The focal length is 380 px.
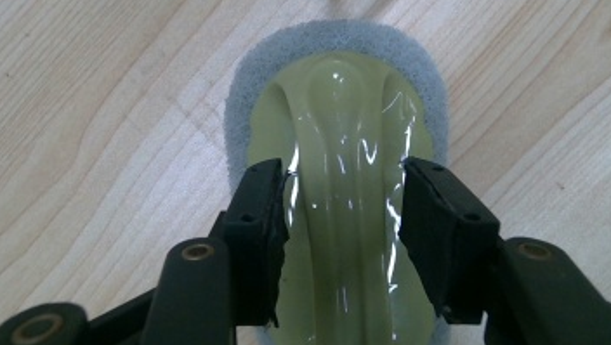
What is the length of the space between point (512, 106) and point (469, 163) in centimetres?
2.8

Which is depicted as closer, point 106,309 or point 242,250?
point 242,250

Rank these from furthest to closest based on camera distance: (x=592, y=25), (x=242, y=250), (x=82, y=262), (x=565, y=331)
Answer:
(x=82, y=262)
(x=592, y=25)
(x=242, y=250)
(x=565, y=331)

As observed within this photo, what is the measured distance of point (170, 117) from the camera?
0.156m

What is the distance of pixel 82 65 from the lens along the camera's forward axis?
155 mm

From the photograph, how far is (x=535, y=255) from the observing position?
6.9 centimetres

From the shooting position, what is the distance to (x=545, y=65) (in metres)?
0.146

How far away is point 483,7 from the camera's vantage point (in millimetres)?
145

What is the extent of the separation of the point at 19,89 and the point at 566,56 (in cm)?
22.3

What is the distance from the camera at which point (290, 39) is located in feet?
0.493

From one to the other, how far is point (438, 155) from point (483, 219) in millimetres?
80

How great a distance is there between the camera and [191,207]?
15.9 cm

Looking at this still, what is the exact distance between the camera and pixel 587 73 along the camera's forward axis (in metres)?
0.145

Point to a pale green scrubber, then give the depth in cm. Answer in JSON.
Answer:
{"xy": [346, 134], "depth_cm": 9.5}

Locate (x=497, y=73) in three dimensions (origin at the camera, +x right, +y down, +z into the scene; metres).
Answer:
(0.075, -0.039, 0.147)

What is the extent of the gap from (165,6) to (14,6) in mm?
63

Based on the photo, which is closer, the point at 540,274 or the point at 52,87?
the point at 540,274

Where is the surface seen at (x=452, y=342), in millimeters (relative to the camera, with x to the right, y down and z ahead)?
(62, 71, 158)
